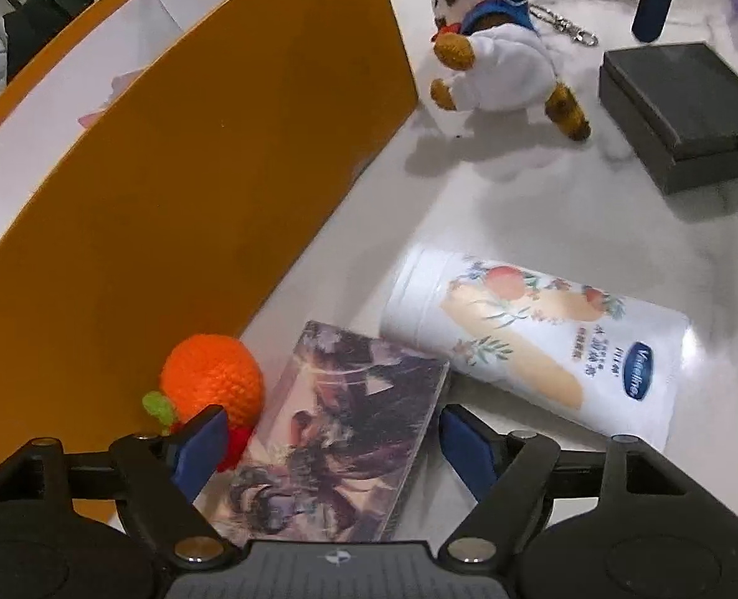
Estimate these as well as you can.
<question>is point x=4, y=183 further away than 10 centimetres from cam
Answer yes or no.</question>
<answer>Yes</answer>
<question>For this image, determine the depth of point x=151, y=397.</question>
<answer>About 15.8 centimetres</answer>
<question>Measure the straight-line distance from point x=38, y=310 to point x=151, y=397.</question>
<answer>About 5.6 centimetres</answer>
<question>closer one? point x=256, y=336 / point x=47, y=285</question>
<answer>Point x=47, y=285</answer>
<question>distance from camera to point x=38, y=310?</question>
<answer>About 12.0 centimetres</answer>
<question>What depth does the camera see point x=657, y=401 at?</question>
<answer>About 13.8 centimetres</answer>
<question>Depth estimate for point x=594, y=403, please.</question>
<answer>About 13.8 centimetres</answer>
